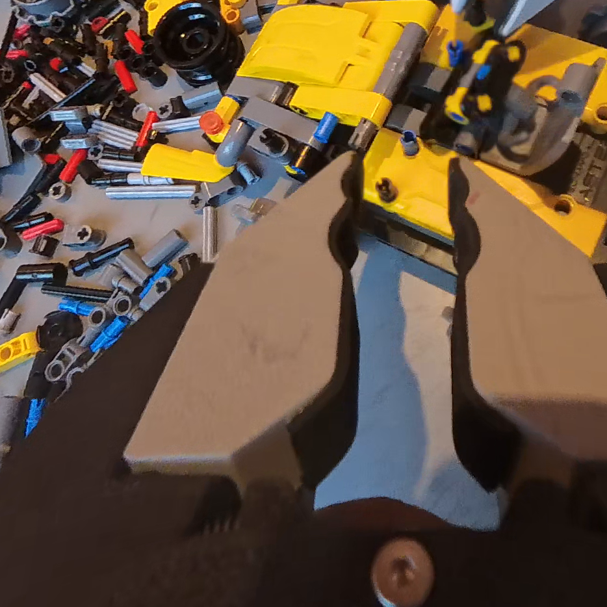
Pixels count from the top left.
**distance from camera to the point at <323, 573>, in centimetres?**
around 5.6 centimeters

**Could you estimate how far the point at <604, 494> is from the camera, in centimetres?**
around 5.9 centimeters

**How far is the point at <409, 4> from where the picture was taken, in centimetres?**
around 14.5 centimeters

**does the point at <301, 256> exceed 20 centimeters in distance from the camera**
no

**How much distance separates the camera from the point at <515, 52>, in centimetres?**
around 12.6 centimeters

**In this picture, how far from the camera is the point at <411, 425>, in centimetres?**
around 18.3 centimeters

